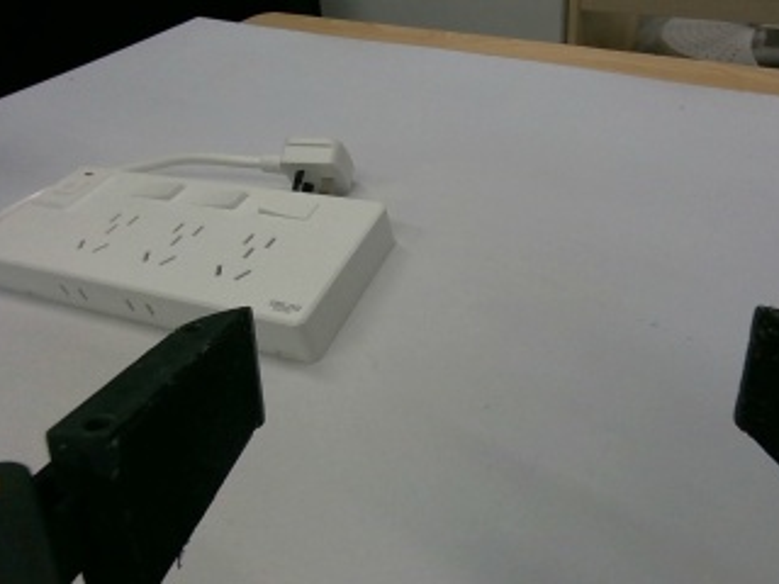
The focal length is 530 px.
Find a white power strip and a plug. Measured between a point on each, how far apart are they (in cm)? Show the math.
White power strip: at (159, 249), depth ~ 25.5 cm
Plug: at (315, 164), depth ~ 29.2 cm
Difference in the image plane ~ 8.3 cm
Depth difference = 29.2 - 25.5 = 3.7 cm
Total distance = sqrt(difference in the image plane**2 + depth difference**2) = sqrt(8.3**2 + 3.7**2) = 9.1 cm
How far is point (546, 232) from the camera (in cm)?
27.3
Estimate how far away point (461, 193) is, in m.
0.306
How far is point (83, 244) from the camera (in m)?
0.265
